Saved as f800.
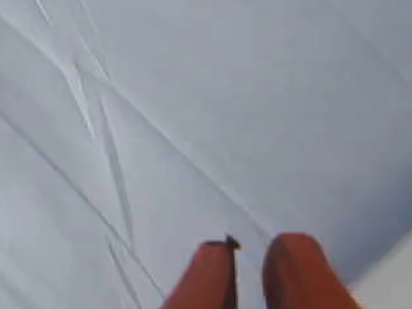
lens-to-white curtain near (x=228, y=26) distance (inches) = 28
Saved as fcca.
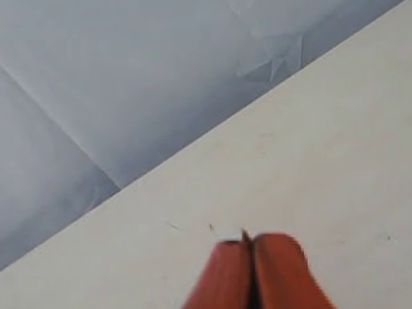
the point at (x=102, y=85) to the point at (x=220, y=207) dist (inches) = 10
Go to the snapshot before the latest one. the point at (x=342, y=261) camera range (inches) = 32
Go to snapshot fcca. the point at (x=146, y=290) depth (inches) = 21
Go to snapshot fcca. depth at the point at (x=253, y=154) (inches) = 24
